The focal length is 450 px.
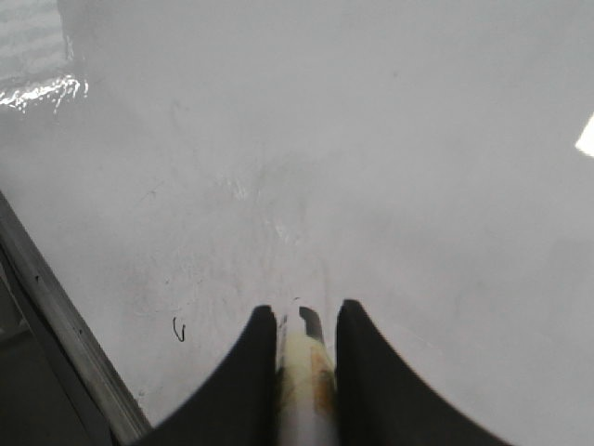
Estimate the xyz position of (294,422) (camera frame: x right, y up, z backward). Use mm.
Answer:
(-1, -39, -86)

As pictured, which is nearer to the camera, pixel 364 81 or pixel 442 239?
pixel 442 239

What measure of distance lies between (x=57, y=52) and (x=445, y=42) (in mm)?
340

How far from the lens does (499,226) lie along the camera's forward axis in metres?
0.219

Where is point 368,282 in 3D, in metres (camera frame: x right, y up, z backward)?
(0.036, -0.036, -0.238)

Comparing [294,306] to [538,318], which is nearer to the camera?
[538,318]

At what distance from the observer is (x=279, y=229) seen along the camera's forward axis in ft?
0.880

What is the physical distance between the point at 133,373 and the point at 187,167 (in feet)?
0.445

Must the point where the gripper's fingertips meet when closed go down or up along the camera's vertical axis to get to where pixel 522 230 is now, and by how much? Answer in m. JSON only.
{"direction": "up", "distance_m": 0.024}

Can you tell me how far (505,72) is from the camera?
0.780 ft

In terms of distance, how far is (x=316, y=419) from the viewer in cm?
8.6

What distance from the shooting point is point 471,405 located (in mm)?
204

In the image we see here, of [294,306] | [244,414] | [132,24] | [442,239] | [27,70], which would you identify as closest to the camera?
[244,414]

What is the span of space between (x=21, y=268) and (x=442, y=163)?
30.9 cm

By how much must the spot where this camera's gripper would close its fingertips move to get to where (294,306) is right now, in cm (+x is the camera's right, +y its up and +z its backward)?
(-0.4, -2.0, -13.4)

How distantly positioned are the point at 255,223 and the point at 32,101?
267mm

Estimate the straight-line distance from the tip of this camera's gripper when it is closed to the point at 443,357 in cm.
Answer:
12.3

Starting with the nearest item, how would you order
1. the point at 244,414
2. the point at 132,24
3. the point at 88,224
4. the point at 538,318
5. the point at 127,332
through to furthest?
1. the point at 244,414
2. the point at 538,318
3. the point at 127,332
4. the point at 88,224
5. the point at 132,24

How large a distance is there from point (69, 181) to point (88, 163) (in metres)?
0.022

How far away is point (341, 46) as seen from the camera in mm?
285

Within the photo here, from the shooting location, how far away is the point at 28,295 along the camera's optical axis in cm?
34.8

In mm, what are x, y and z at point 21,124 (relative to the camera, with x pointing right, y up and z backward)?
(-245, 78, -403)

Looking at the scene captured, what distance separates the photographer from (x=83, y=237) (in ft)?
1.092

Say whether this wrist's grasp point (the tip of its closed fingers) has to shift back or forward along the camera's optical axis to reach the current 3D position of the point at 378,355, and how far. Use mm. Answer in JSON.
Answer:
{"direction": "back", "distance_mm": 32}

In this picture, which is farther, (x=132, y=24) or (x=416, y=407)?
(x=132, y=24)

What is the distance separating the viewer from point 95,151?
0.353 meters

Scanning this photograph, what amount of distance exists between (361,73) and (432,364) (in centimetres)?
16.7
